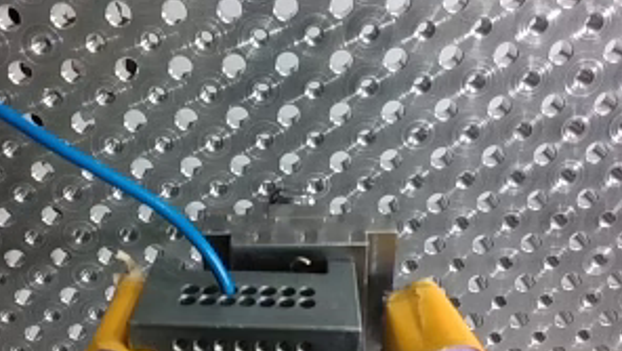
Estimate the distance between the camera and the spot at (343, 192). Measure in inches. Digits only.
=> 10.3
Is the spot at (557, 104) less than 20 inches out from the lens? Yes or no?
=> Yes
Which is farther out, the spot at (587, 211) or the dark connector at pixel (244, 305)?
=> spot at (587, 211)
